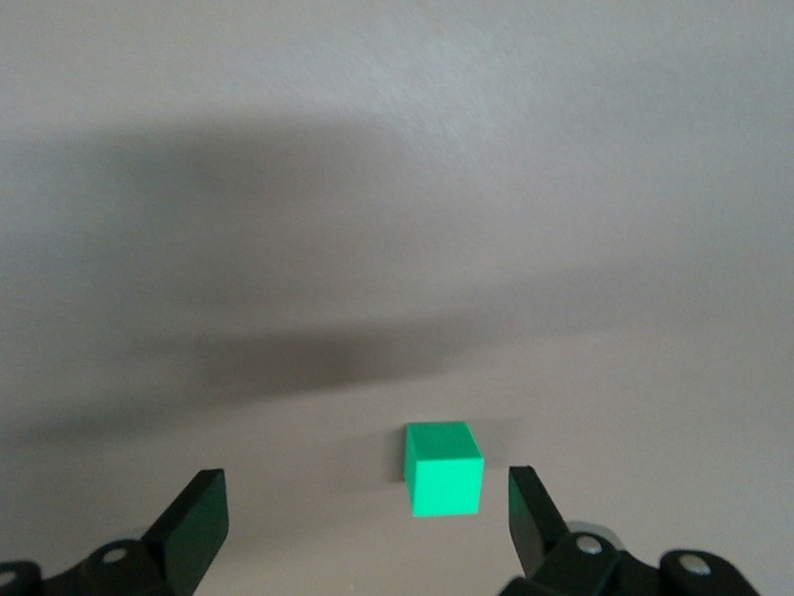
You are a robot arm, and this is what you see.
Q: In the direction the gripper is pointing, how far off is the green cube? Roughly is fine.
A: 7 centimetres
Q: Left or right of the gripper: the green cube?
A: Right
